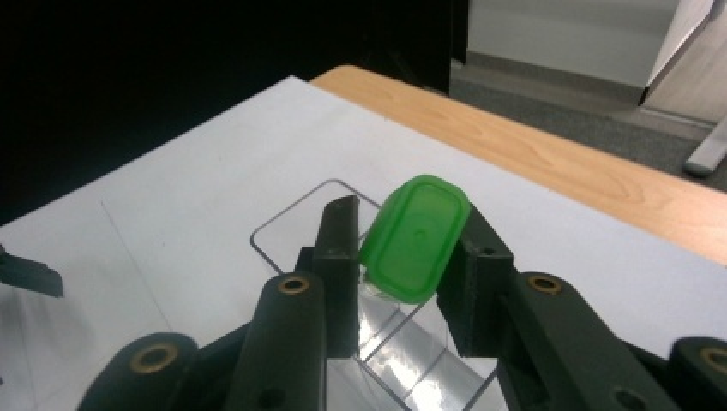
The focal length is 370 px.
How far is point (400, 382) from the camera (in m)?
0.23
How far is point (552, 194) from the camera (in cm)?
32.1
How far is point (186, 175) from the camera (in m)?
0.42
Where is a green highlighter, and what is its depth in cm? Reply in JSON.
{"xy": [415, 232], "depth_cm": 8.0}
